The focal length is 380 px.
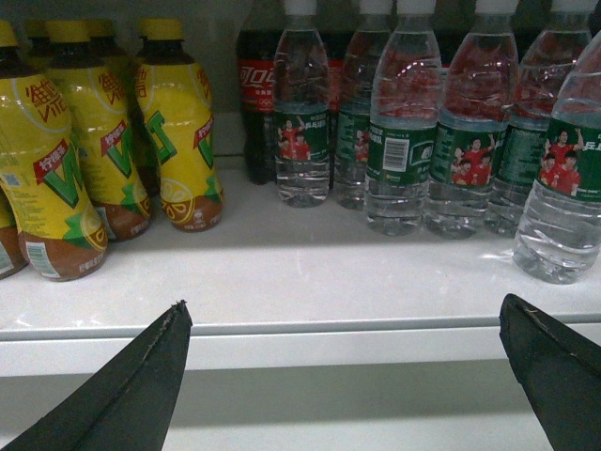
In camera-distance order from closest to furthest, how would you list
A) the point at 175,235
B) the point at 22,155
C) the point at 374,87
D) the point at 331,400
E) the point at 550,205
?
the point at 22,155
the point at 550,205
the point at 374,87
the point at 175,235
the point at 331,400

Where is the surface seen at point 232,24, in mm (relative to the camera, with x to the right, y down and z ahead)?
(-100, -268, 485)

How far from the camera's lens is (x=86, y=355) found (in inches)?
11.29

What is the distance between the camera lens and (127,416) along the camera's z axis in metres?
0.070

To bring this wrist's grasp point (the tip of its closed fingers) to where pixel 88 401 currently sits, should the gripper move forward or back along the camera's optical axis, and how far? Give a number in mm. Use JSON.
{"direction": "back", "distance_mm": 34}

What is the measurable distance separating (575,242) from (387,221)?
0.164 metres

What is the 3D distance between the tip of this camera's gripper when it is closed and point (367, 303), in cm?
22.6

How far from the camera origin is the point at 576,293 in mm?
325

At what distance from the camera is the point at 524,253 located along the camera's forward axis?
0.346m

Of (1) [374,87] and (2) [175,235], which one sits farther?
(2) [175,235]

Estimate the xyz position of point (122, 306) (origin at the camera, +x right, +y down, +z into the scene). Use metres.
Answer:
(-0.156, 0.061, 0.315)

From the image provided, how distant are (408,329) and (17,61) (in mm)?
356

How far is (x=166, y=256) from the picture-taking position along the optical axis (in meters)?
0.376

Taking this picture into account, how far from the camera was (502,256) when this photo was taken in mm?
374

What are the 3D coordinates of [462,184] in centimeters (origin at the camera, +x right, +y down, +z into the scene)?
(14.7, -4.7, 36.6)

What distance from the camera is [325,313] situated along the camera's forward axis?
308 mm

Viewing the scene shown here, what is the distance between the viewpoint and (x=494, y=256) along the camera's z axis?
37.3 centimetres

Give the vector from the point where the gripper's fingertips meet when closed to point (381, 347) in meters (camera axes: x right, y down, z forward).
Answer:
(0.048, 0.067, 0.199)

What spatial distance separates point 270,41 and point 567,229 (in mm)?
350

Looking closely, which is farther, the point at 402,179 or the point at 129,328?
the point at 402,179

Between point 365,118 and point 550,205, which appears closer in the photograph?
point 550,205

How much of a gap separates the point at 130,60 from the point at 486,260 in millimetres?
401

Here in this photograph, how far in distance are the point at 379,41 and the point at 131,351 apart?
37.0 centimetres

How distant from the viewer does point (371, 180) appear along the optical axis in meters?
0.392

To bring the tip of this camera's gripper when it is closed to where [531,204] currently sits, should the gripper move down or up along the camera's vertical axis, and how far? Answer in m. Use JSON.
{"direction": "up", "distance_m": 0.048}

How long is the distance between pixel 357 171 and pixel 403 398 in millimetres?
302

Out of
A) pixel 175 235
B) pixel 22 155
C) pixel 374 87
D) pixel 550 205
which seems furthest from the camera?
pixel 175 235
